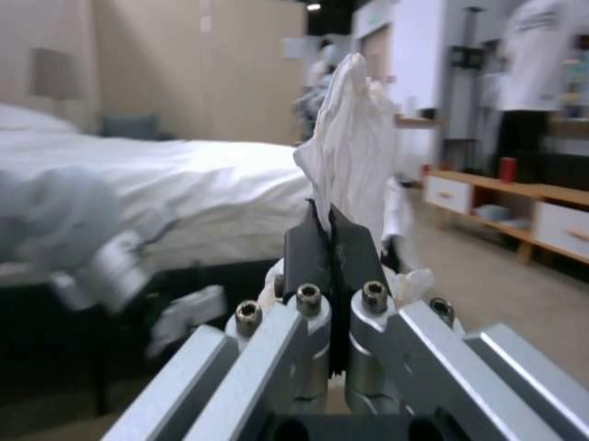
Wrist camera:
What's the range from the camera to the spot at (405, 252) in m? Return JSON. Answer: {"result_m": 1.11}
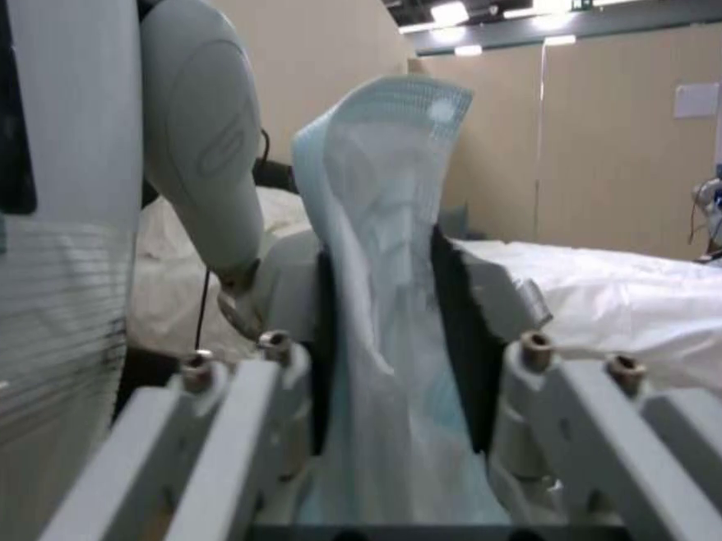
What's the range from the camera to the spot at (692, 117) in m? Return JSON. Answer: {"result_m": 3.22}
